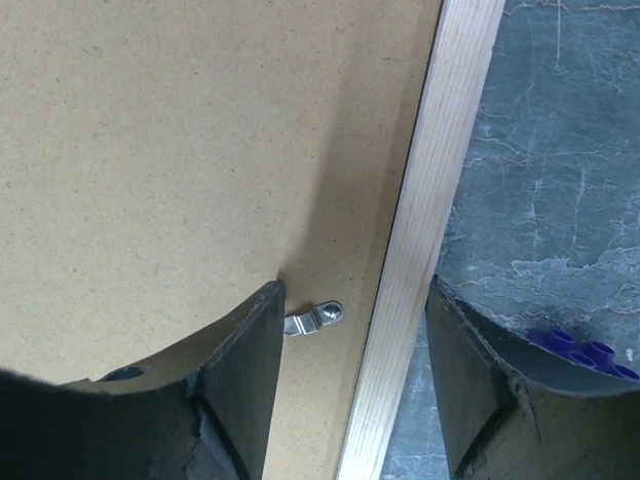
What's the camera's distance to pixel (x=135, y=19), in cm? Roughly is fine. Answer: About 13 centimetres from the camera.
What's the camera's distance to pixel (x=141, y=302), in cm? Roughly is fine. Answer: About 16 centimetres from the camera.
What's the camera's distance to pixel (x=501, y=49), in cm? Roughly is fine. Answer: About 13 centimetres from the camera.
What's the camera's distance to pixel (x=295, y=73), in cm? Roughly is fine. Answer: About 14 centimetres from the camera.
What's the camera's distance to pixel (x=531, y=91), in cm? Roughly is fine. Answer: About 14 centimetres from the camera.
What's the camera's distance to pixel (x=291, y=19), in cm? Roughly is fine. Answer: About 13 centimetres from the camera.
